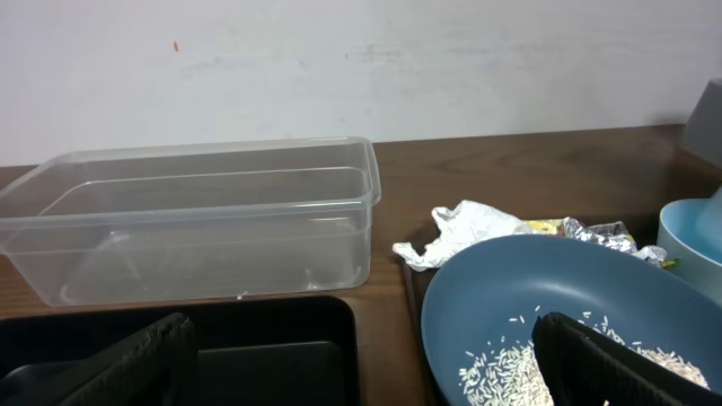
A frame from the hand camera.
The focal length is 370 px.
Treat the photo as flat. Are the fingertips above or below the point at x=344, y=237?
below
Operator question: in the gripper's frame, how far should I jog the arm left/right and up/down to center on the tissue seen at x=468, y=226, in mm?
104 right and 108 down
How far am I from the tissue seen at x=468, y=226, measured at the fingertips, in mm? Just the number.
290
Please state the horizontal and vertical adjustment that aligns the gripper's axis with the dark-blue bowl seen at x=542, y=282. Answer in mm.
151 right and 123 down
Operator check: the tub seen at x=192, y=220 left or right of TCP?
left
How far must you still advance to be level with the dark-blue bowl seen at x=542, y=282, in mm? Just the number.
177
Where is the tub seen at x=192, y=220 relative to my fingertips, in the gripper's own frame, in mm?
129 left, 60 down and 171 forward
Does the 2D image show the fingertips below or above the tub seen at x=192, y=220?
below
